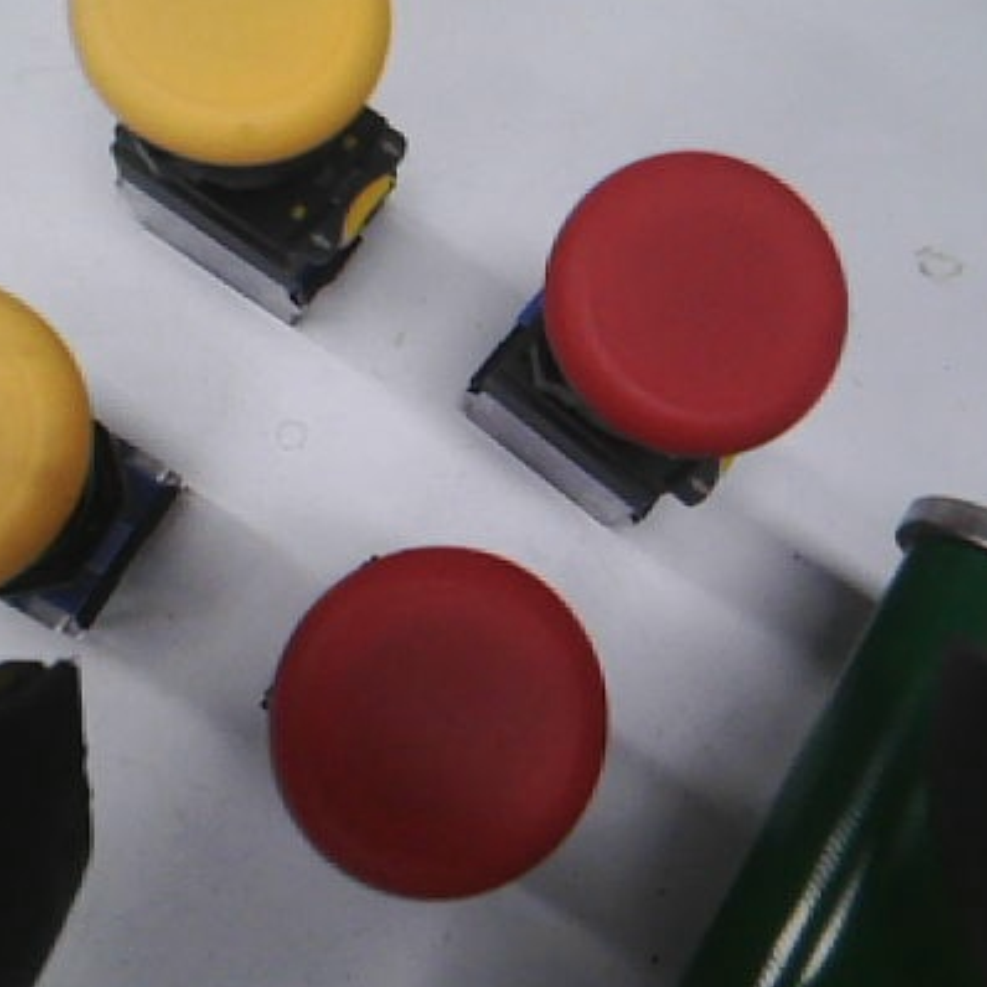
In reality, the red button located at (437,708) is 38 millimeters wide.
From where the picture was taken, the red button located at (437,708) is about 136 millimeters away.
